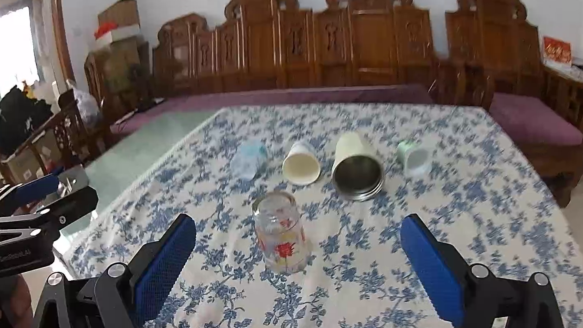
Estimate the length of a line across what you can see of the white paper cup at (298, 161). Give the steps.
Real size ≈ 7.3 cm
Endpoints: (286, 155), (319, 174)
Size in the image = √((319 - 286)² + (174 - 155)²) = 38 px
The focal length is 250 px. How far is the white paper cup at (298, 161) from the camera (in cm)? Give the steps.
Distance from the camera = focal length · real size / size in the image = 250 · 7.3 / 38 = 48.0 cm
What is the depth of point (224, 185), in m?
0.525
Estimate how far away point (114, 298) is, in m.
0.053
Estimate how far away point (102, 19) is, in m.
1.578
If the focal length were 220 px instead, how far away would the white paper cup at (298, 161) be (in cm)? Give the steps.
Distance from the camera = focal length · real size / size in the image = 220 · 7.3 / 38 = 42.3 cm
